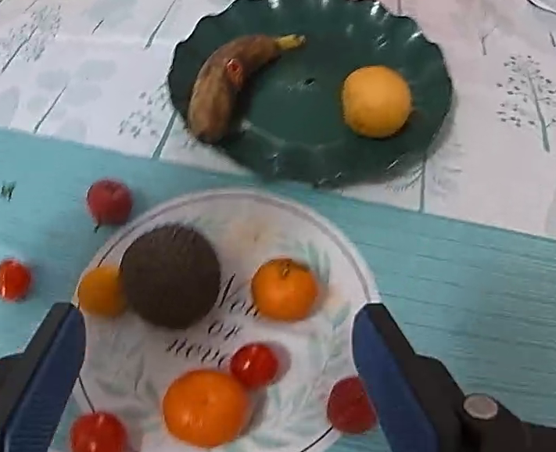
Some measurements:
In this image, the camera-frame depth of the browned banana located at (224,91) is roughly 349 millimeters.
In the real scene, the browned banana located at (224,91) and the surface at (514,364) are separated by 284 millimeters, point to point.
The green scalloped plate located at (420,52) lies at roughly 403 millimeters from the camera.
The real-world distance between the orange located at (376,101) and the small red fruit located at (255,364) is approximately 201 millimeters.
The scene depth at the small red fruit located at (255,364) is 263 millimeters.
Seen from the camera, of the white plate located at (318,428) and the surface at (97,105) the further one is the surface at (97,105).
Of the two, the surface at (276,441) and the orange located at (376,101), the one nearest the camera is the surface at (276,441).
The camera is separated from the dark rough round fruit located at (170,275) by 260 millimeters.
